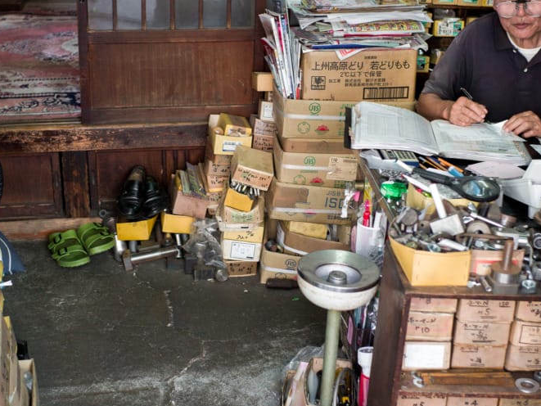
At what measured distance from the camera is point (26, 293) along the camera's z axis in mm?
3802

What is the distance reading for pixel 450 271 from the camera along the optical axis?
2.04m

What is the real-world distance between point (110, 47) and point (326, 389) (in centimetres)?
221

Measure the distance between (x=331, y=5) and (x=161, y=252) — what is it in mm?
1411

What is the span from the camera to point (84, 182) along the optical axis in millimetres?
4313

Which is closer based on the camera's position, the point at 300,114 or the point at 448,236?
the point at 448,236

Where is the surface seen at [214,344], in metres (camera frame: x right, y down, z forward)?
(-0.23, 0.58, 3.47)

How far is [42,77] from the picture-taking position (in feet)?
16.4

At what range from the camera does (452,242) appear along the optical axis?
6.75 ft

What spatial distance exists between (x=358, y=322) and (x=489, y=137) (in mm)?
737

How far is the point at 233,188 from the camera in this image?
3836 millimetres

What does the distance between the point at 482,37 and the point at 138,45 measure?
1.72 meters

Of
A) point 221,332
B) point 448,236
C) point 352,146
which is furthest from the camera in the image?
point 221,332

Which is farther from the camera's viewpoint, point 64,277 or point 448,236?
point 64,277

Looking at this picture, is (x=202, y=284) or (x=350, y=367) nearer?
(x=350, y=367)

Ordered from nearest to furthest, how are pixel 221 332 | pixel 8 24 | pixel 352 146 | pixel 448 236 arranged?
pixel 448 236 < pixel 352 146 < pixel 221 332 < pixel 8 24

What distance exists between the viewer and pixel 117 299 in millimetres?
3775

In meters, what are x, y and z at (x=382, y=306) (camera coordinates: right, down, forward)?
(0.30, 0.28, 2.31)

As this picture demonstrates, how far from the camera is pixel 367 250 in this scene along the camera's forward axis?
2741 millimetres

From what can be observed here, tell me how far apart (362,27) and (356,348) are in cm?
145

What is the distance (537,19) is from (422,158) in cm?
89

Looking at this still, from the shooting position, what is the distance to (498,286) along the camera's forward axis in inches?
81.1

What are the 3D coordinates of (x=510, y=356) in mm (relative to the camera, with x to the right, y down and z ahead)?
(606, 388, 2158)
